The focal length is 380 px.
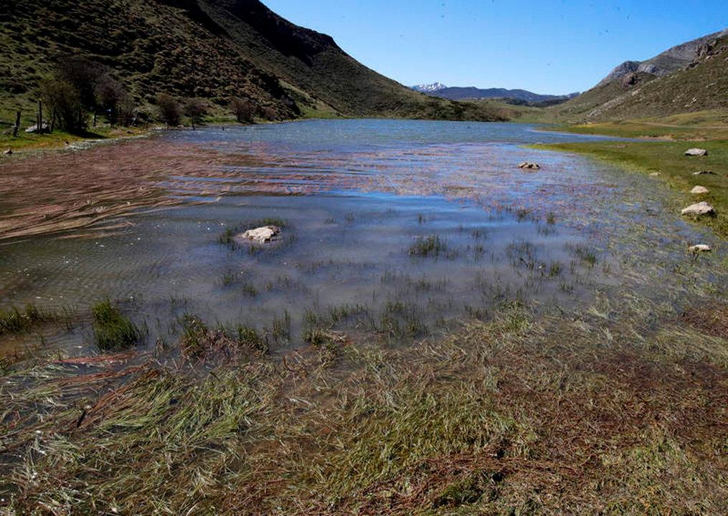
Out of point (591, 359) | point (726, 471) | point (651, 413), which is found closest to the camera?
point (726, 471)

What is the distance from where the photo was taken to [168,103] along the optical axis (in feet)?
214

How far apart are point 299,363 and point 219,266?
5414 millimetres

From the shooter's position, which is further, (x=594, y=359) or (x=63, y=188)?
(x=63, y=188)

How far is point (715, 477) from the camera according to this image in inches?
161

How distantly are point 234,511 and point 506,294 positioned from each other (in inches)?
284

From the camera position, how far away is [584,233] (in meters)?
14.0

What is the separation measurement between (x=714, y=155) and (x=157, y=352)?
144 feet

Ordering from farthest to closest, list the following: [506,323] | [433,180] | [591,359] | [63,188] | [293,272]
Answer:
[433,180]
[63,188]
[293,272]
[506,323]
[591,359]

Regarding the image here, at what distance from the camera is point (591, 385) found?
5.74m

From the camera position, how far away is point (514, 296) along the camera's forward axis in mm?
8961

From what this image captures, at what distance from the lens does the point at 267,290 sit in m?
9.14

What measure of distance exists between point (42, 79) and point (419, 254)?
66913 millimetres

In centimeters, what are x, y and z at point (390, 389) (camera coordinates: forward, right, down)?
(562, 39, 192)

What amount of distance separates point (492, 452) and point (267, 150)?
1653 inches

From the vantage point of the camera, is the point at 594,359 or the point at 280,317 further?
the point at 280,317

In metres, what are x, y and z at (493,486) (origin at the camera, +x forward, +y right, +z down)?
(4.04, 1.36, 2.41)

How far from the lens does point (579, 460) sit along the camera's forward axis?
14.3ft

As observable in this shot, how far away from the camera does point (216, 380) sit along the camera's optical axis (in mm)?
5762

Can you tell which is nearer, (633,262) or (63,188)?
(633,262)

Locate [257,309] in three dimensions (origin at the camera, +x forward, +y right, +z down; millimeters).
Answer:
(8195, -2261, 1092)

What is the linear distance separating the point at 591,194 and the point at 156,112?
7421cm

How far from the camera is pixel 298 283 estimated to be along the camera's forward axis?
377 inches
